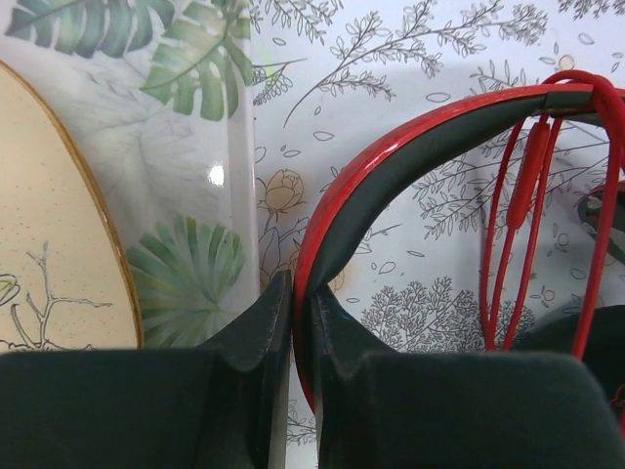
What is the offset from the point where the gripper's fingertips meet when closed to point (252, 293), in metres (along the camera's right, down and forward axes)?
(-0.022, 0.006, 0.019)

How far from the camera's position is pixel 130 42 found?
154 millimetres

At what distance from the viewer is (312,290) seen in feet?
0.40

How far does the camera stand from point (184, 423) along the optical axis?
0.03 m

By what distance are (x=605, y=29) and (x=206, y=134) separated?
191 mm

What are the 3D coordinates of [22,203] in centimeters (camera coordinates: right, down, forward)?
(-10.7, -1.3, 14.3)

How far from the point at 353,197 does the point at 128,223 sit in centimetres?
10.0

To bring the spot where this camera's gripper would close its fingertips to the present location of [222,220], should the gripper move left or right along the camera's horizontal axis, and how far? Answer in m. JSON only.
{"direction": "left", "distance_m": 0.034}

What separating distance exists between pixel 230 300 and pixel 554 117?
0.464ft

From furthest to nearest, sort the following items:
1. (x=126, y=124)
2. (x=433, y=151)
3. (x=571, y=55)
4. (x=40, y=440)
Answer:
(x=571, y=55), (x=126, y=124), (x=433, y=151), (x=40, y=440)

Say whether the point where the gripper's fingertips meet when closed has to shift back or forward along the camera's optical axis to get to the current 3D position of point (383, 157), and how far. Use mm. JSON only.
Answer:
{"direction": "back", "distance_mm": 35}

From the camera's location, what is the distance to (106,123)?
6.15 inches

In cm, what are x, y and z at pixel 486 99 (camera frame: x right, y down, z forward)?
(5.6, -4.2, 11.6)

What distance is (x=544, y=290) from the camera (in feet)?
0.62

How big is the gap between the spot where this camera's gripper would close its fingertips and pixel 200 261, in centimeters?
4.8

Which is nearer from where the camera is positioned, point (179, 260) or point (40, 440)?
point (40, 440)

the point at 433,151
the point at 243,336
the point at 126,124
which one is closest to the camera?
the point at 243,336

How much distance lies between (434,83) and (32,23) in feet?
0.55

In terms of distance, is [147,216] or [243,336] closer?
[243,336]

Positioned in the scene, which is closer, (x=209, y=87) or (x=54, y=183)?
(x=54, y=183)

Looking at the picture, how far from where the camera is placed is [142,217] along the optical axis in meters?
0.16

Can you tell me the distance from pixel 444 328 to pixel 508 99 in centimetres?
11.1

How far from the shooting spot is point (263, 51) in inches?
6.53

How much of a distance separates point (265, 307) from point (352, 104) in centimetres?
10.6

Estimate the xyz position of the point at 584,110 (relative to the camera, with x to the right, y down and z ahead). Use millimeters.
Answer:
(91, -41, 123)

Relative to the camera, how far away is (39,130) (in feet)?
0.42

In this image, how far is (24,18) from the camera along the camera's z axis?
0.15 m
